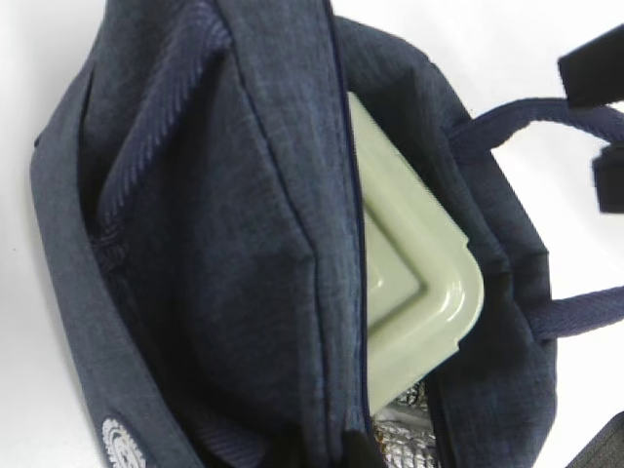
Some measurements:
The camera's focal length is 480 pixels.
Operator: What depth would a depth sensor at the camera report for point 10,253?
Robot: 0.273 metres
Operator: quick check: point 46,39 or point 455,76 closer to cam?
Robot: Point 46,39
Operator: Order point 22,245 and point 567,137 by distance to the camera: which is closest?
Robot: Point 22,245
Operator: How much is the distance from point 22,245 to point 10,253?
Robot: 0.007 metres
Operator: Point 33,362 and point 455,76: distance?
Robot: 0.381 metres
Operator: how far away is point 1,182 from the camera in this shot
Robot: 0.279 metres
